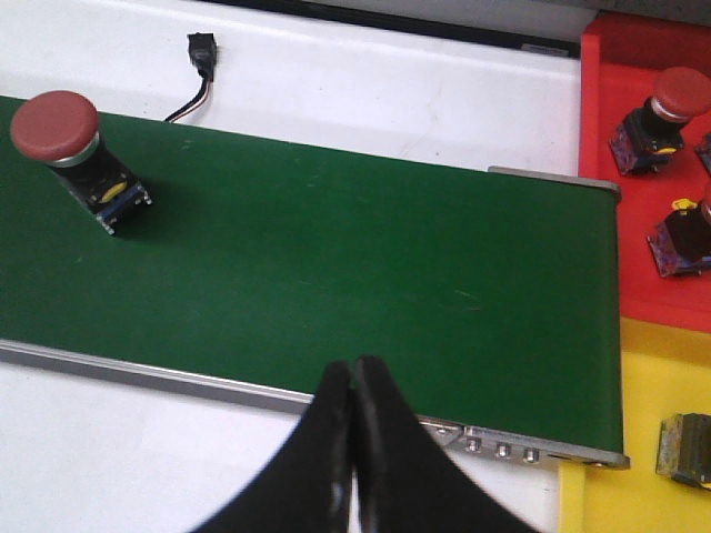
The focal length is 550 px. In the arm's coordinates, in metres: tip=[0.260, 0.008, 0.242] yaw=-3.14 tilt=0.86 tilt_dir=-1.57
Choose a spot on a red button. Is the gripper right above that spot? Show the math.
Red button: pixel (56, 124)
Where the gripper would land: (366, 485)
Error right in the picture ≈ -0.135 m
Error up in the picture ≈ 0.142 m
Picture right, in the arm's axes = (cos(yaw), sin(yaw)) = (cos(-3.14), sin(-3.14)) = (-1.000, -0.002)
Picture up, in the arm's axes = (-sin(yaw), cos(yaw)) = (0.002, -1.000)
Move = error right * picture right + error up * picture up = -0.135 * (-1.000, -0.002) + 0.142 * (0.002, -1.000) = (0.135, -0.142) m
Goal = tip + move = (0.260, 0.008) + (0.135, -0.142) = (0.395, -0.134) m
Distance to move = sqrt(0.135^2 + (-0.142)^2) = 0.196 m
Lined up (within 0.02 m)? 0.196 >= 0.02, so no
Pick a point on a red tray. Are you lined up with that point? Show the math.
Red tray: pixel (628, 49)
Where the gripper would land: (366, 485)
Error right in the picture ≈ 0.215 m
Error up in the picture ≈ 0.321 m
Picture right, in the arm's axes = (cos(yaw), sin(yaw)) = (cos(-3.14), sin(-3.14)) = (-1.000, -0.002)
Picture up, in the arm's axes = (-sin(yaw), cos(yaw)) = (0.002, -1.000)
Move = error right * picture right + error up * picture up = 0.215 * (-1.000, -0.002) + 0.321 * (0.002, -1.000) = (-0.214, -0.321) m
Goal = tip + move = (0.260, 0.008) + (-0.214, -0.321) = (0.046, -0.313) m
Distance to move = sqrt((-0.214)^2 + (-0.321)^2) = 0.386 m
Lined up (within 0.02 m)? 0.386 >= 0.02, so no
